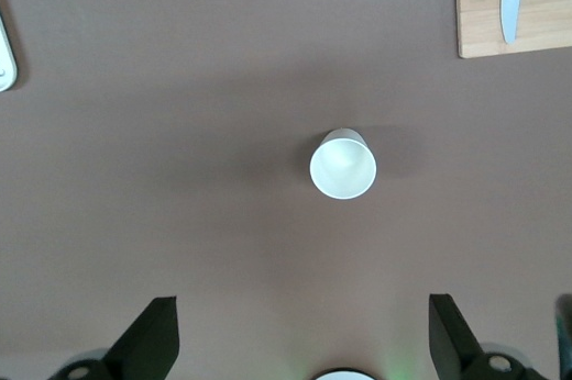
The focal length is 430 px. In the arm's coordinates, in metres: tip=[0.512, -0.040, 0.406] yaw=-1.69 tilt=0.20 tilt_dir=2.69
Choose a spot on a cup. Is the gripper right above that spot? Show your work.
Cup: at (342, 166)
Spot straight below the gripper: (340, 98)
Error right in the picture: about 0.004 m
Error up in the picture: about -0.085 m
Picture right, in the arm's axes = (cos(yaw), sin(yaw)) = (cos(-1.69), sin(-1.69)) = (-0.119, -0.993)
Picture up, in the arm's axes = (-sin(yaw), cos(yaw)) = (0.993, -0.119)
Move = error right * picture right + error up * picture up = 0.004 * (-0.119, -0.993) + (-0.085) * (0.993, -0.119) = (-0.085, 0.006) m
Goal = tip + move = (0.512, -0.040) + (-0.085, 0.006) = (0.427, -0.034) m
Distance to move = sqrt((-0.085)^2 + 0.006^2) = 0.085 m
Lined up (within 0.02 m)? 0.085 >= 0.02, so no
